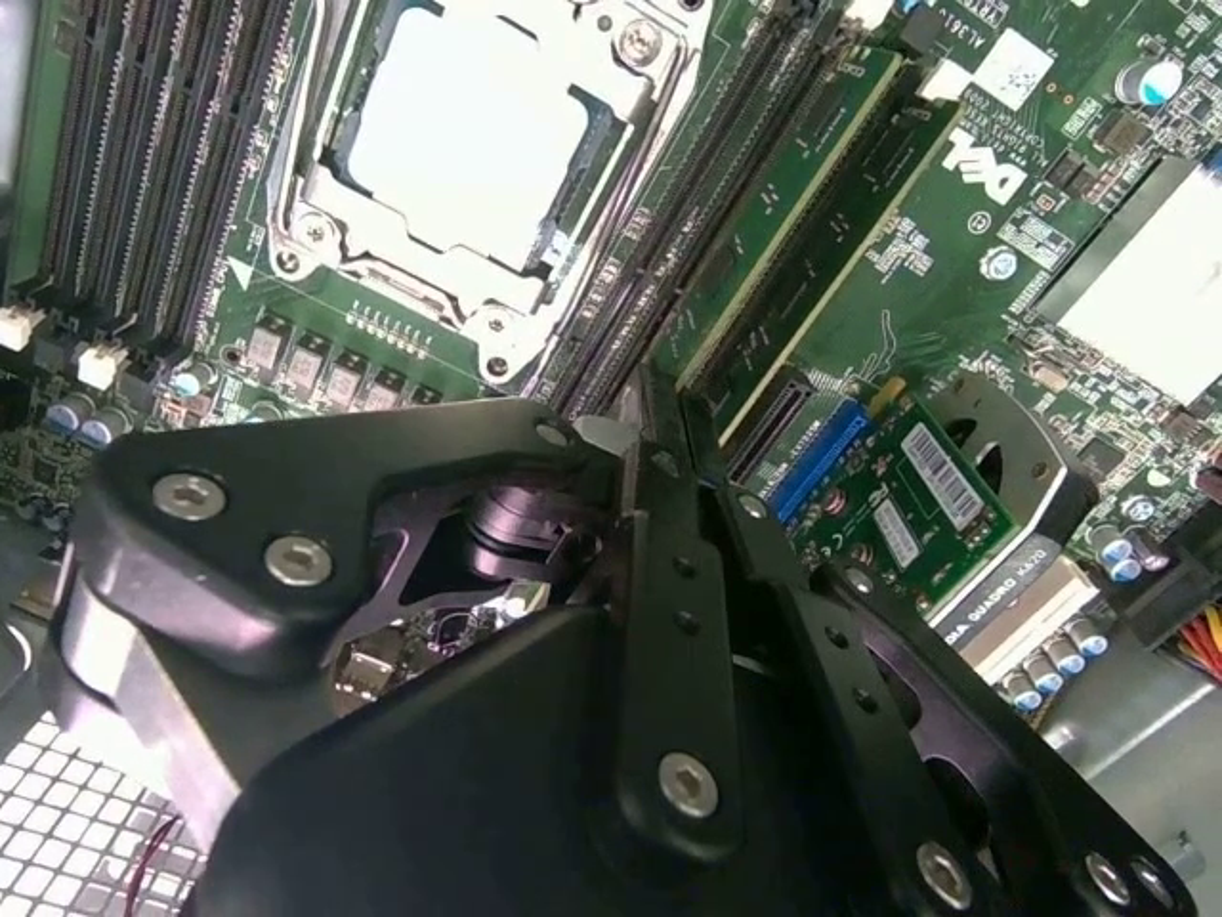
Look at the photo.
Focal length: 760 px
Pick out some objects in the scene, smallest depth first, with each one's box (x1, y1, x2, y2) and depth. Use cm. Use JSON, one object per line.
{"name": "cylindrical capacitor", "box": [1115, 59, 1184, 107], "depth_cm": 15.1}
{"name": "black memory slot", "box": [88, 0, 178, 313], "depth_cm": 15.9}
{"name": "black memory slot", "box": [44, 0, 122, 292], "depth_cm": 16.0}
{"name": "black memory slot", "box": [134, 2, 235, 336], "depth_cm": 16.1}
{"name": "small green circuit board", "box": [792, 394, 1018, 613], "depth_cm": 16.2}
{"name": "black memory slot", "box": [168, 0, 292, 344], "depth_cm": 16.4}
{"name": "cylindrical capacitor", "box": [170, 363, 218, 399], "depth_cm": 19.1}
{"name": "blue connector slot", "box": [768, 399, 871, 523], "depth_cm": 19.3}
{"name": "cylindrical capacitor", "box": [44, 394, 95, 434], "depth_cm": 19.7}
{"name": "cylindrical capacitor", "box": [78, 407, 132, 449], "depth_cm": 19.9}
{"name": "cylindrical capacitor", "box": [1125, 527, 1170, 573], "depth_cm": 20.6}
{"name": "cylindrical capacitor", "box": [1086, 523, 1132, 567], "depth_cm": 21.0}
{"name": "cylindrical capacitor", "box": [1106, 556, 1144, 585], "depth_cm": 21.2}
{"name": "cylindrical capacitor", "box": [1064, 617, 1109, 659], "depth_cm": 22.7}
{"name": "cylindrical capacitor", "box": [1044, 636, 1086, 676], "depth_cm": 23.1}
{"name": "cylindrical capacitor", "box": [1022, 653, 1064, 695], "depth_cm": 23.4}
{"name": "cylindrical capacitor", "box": [1002, 672, 1043, 713], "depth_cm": 24.0}

